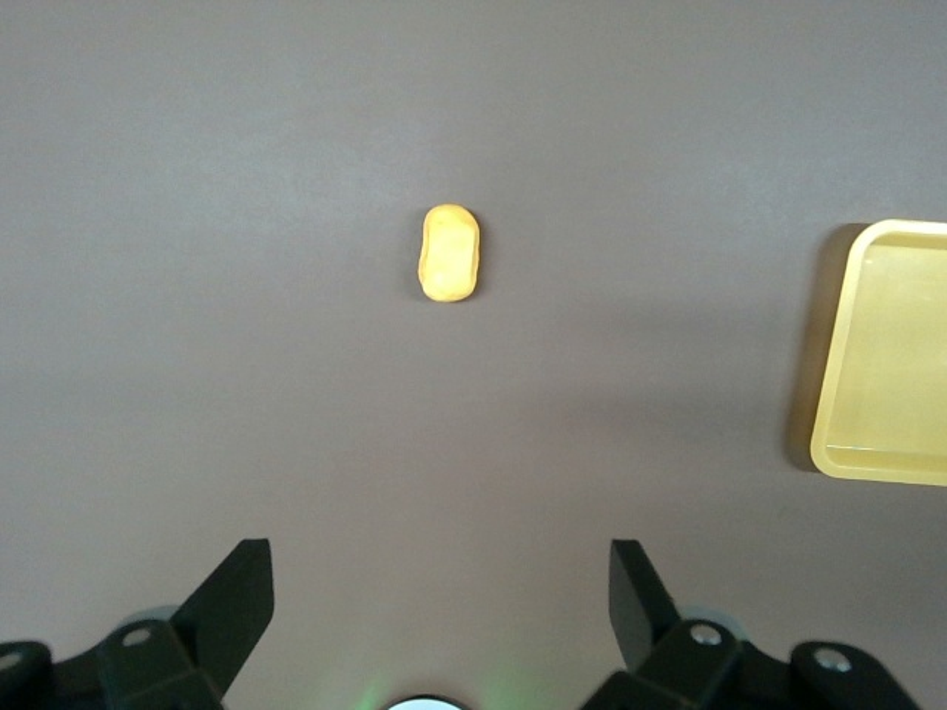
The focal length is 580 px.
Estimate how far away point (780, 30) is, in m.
0.532
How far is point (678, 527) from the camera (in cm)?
63.6
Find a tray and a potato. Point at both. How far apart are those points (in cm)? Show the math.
Tray: pixel (890, 355), depth ≈ 59.0 cm
Potato: pixel (449, 253), depth ≈ 53.4 cm
Gap across the image ≈ 46.4 cm
Depth gap = 59.0 - 53.4 = 5.6 cm
Total distance = sqrt(gap across the image^2 + depth gap^2) = sqrt(46.4^2 + 5.6^2) = 46.7 cm
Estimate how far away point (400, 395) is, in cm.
61.9
